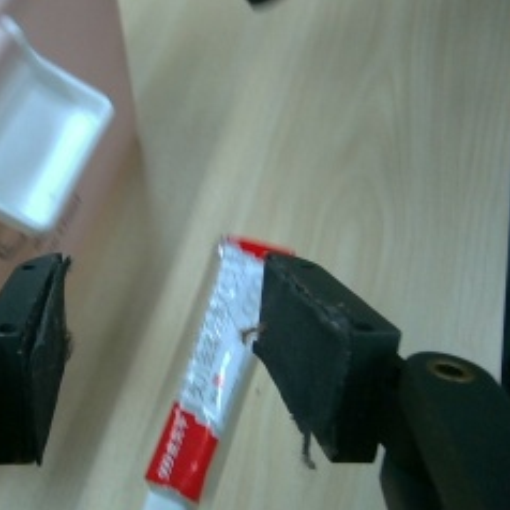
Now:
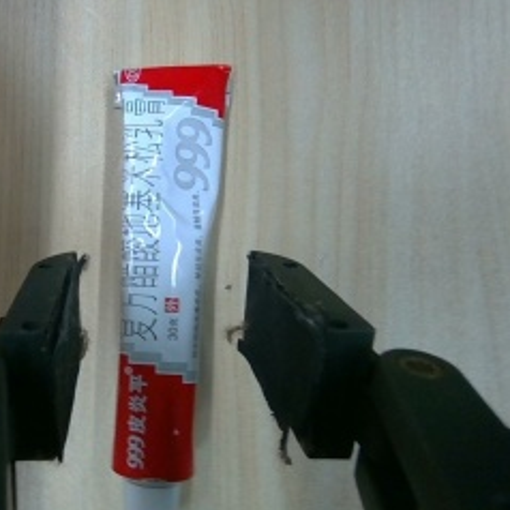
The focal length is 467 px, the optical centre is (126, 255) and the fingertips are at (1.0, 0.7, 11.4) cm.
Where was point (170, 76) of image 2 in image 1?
[257, 246]
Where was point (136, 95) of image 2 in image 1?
[232, 252]
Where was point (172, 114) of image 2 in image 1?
[251, 268]
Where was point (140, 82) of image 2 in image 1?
[237, 245]
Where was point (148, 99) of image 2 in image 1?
[240, 257]
